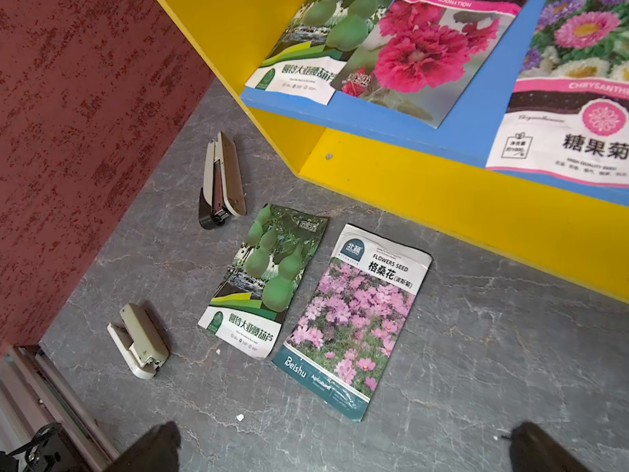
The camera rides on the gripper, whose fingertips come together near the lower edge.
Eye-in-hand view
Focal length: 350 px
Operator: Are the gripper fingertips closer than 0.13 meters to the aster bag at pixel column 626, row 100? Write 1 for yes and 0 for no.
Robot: 0
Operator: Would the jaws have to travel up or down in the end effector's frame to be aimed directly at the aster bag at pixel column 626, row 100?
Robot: up
